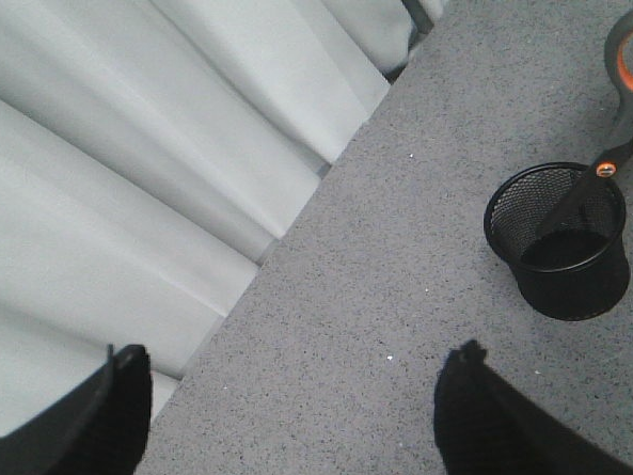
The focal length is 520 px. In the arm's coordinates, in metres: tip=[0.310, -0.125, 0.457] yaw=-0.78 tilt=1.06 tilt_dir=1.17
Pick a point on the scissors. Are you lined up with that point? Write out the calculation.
Scissors: at (619, 146)
Spot straight below the gripper: below the image
Offset right in the image ~ 0.102 m
Offset up in the image ~ 0.194 m
Image right, in the arm's axes = (cos(yaw), sin(yaw)) = (cos(-0.78), sin(-0.78)) = (0.711, -0.703)
Image up, in the arm's axes = (-sin(yaw), cos(yaw)) = (0.703, 0.711)
Move = offset right * image right + offset up * image up = 0.102 * (0.711, -0.703) + 0.194 * (0.703, 0.711) = (0.209, 0.066) m
Target = tip + move = (0.310, -0.125) + (0.209, 0.066) = (0.519, -0.059) m
Distance to move = sqrt(0.209**2 + 0.066**2) = 0.219 m
Lined up (within 0.02 m)? 0.219 >= 0.02, so no
